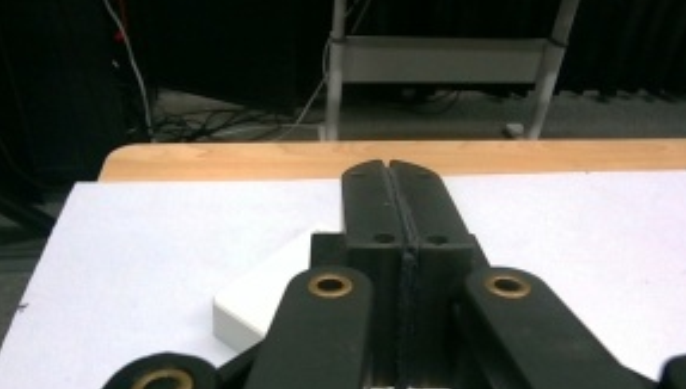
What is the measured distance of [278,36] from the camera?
1.872 meters

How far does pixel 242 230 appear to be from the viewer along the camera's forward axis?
343 mm

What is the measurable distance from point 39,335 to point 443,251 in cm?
24.4

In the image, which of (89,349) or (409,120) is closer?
(89,349)

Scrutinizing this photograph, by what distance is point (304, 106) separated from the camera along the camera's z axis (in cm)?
204.0

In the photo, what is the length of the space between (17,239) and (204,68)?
920 millimetres

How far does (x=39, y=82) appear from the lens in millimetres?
1210

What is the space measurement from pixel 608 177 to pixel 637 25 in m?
2.102

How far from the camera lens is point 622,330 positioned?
0.293 metres

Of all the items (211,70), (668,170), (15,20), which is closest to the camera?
(668,170)

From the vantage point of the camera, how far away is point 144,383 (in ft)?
0.197

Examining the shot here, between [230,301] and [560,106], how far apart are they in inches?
89.96

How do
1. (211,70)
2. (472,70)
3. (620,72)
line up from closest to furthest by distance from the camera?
1. (472,70)
2. (211,70)
3. (620,72)

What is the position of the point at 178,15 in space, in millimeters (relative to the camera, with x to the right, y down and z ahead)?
(-573, -621, 1855)

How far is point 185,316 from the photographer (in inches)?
10.72

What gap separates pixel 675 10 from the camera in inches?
85.10

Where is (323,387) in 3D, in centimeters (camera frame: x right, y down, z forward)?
(-0.2, 2.2, 5.8)

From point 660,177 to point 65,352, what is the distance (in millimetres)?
478

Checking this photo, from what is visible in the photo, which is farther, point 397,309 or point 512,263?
point 512,263

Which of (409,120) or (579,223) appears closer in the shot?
(579,223)

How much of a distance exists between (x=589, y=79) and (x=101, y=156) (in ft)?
6.494

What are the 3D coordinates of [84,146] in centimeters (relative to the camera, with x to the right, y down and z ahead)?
(-64.7, -11.8, 131.7)

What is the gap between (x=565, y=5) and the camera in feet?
5.316
